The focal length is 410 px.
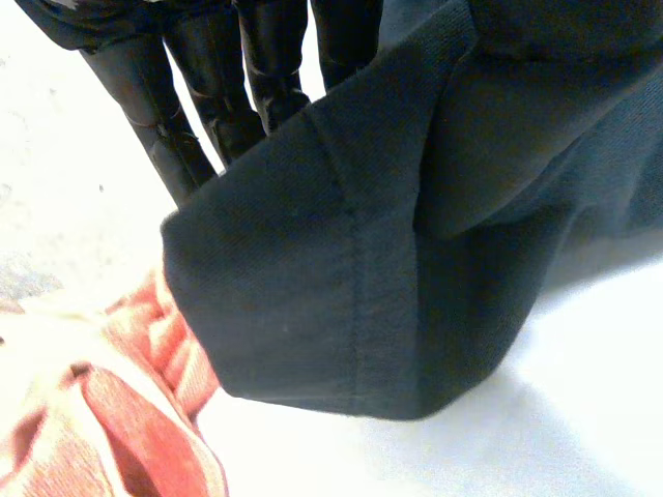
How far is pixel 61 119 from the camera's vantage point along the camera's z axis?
49.3 centimetres

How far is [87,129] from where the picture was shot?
1.670 ft

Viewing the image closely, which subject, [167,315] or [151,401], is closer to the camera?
[151,401]

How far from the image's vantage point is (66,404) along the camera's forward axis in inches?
8.02

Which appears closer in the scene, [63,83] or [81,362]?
[81,362]

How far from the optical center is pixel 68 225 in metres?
0.516

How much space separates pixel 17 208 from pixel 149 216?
0.149 metres

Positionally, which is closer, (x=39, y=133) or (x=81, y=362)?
(x=81, y=362)

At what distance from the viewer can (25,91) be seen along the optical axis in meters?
0.471

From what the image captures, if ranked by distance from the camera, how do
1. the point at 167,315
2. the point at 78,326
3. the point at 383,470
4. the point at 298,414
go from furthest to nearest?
the point at 78,326, the point at 167,315, the point at 298,414, the point at 383,470

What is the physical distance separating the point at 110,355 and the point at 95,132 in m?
0.413

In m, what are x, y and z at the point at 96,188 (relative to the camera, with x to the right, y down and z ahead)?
(-0.307, -0.082, 0.526)

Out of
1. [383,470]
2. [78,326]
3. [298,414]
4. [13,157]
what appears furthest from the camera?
[13,157]

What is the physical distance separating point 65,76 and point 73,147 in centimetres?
8.4

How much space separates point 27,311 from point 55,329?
3.48 inches

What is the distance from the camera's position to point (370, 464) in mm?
147

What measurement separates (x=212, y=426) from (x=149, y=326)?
0.285 feet

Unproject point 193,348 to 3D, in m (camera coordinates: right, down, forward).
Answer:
(-0.078, 0.054, 0.228)

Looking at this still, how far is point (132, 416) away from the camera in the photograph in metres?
0.197

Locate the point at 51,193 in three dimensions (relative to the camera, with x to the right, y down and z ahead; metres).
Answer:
(-0.349, -0.073, 0.501)

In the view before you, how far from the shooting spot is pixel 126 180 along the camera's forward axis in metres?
0.543

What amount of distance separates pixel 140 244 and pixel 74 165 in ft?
0.422

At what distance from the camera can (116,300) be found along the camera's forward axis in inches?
14.01
